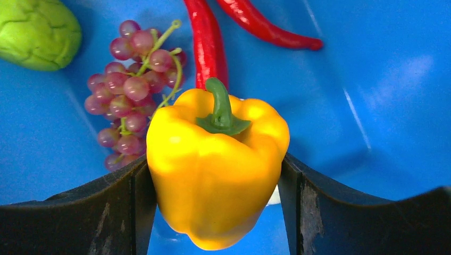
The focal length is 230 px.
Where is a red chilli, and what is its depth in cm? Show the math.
Position in the image: (210, 59)
Opposite edges: (194, 46), (223, 42)
Span in the image = √((223 - 194)² + (46 - 42)²) = 29 px
True span ≈ 2.4 cm
Depth = focal length × true span / span in the image = 230 × 2.4 / 29 = 19.0 cm
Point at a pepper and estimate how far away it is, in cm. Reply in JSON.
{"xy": [218, 138], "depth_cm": 9.8}
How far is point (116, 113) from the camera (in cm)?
19.6
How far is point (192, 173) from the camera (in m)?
0.100
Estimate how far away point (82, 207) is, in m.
0.066
